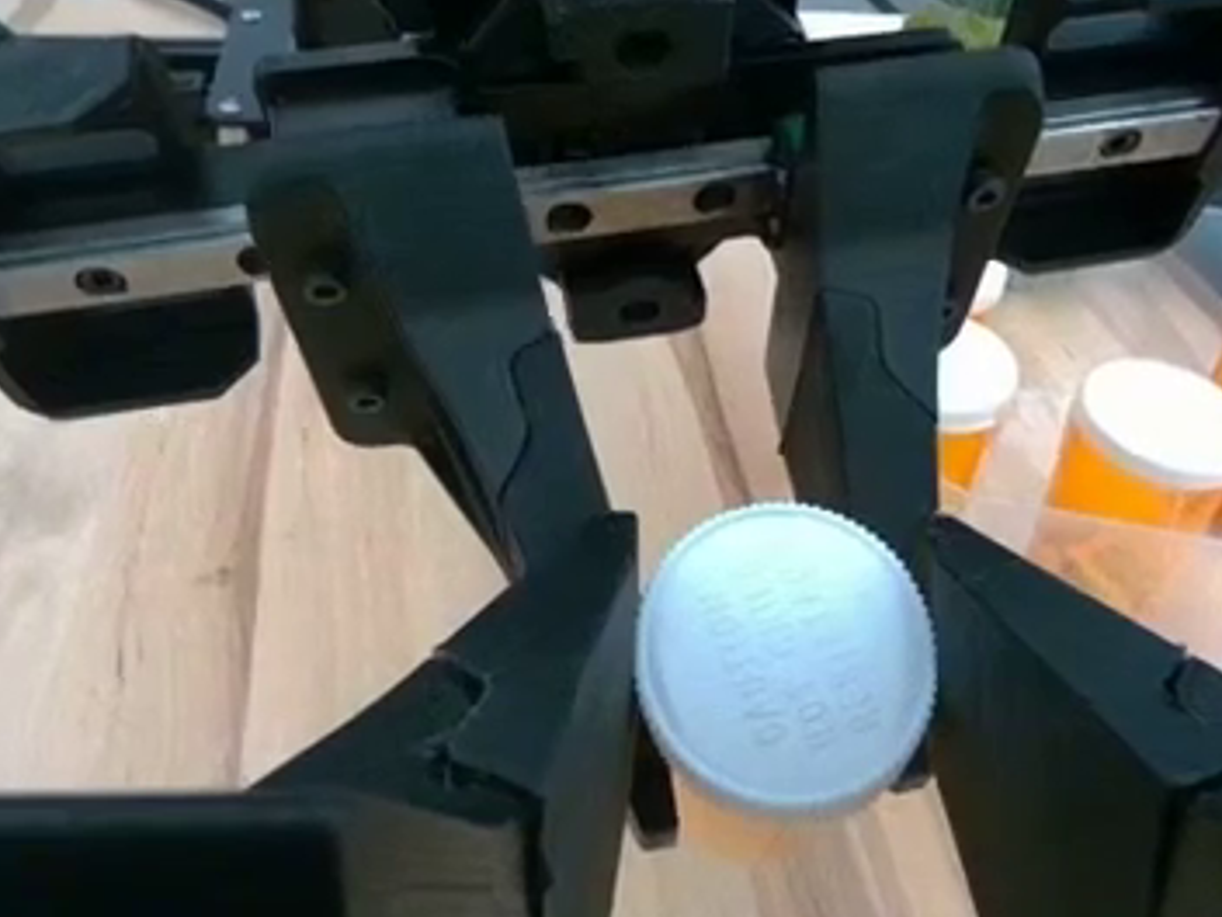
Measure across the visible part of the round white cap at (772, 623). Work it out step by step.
Real size ~ 2.7 cm
Endpoints: (736, 512), (836, 822)
Apparent size = sqrt((836 - 736)**2 + (822 - 512)**2) = 326 px
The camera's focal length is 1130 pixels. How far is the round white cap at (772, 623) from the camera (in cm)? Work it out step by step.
Distance = focal length * real size / apparent size = 1130 * 2.7 / 326 = 9.4 cm
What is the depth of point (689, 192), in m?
0.152
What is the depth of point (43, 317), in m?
0.150
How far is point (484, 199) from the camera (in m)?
0.126
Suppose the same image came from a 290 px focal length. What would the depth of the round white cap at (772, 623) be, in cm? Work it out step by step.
Distance = focal length * real size / apparent size = 290 * 2.7 / 326 = 2.4 cm
